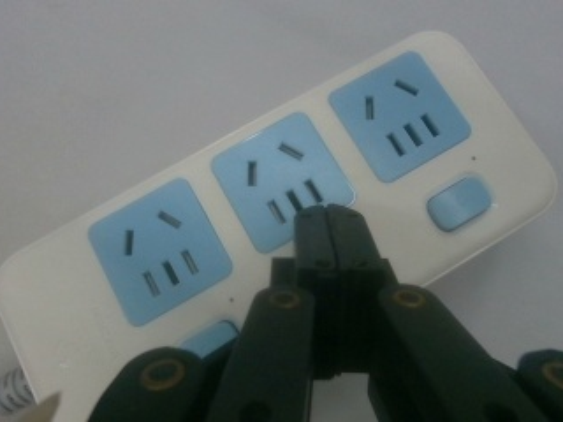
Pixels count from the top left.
Query: Can you tell how far point x=148, y=180 is from the camera (cm)? Tell me briefly.
Result: It's roughly 11.8 centimeters from the lens.
Query: Camera distance of the blue switch near x=458, y=204 (cm)? Tell me briefly.
Result: 11.0 centimeters or so.
Query: From where this photo was taken, how far away is point x=95, y=104 (cm)? Tell me briefly.
Result: Around 15.7 centimeters.
Query: Where along the depth axis is point x=546, y=146, counting from the camera (cm)? Tell me briefly.
Result: I'd say 14.5 centimeters.
Query: How far are the strip near x=95, y=264 and the blue switch near x=458, y=204 from each other (cm)? Tell me briefly.
Result: Best guess: 10.8 centimeters.
Query: How much distance lies between point x=95, y=104 and point x=277, y=65, point to point (cm)? Tell me briefly.
Result: approx 7.5 centimeters
Query: Please determine how far apart point x=87, y=389 and point x=546, y=146 are. Measure in cm. Tell me briefly.
Result: Estimated: 17.8 centimeters.
